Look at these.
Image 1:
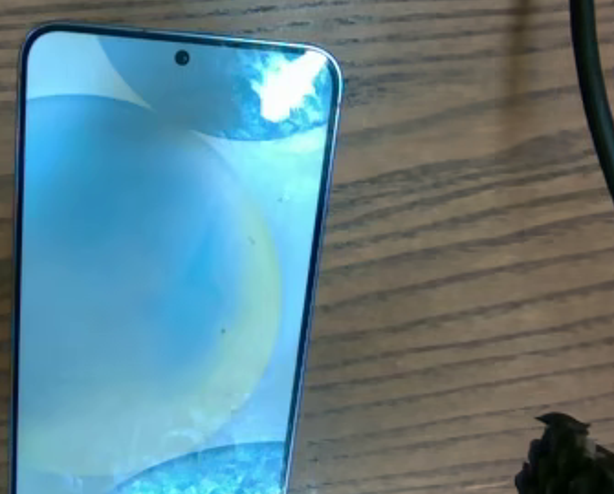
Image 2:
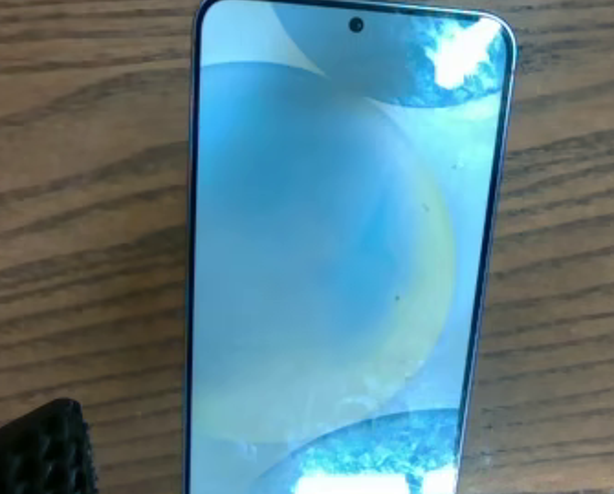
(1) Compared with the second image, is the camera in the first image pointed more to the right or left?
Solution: Right.
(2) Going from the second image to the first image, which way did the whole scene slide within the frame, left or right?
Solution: Left.
